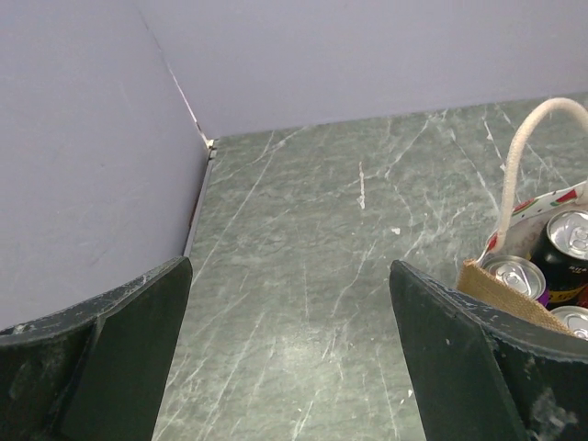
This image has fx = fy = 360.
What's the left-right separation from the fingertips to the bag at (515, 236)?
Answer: Right: 22.9 cm
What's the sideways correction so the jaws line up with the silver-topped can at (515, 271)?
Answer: Right: 21.1 cm
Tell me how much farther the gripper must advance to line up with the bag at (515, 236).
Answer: Approximately 15.1 cm
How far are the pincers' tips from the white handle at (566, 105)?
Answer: Approximately 27.9 cm
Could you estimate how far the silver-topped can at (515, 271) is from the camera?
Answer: Approximately 34.2 cm
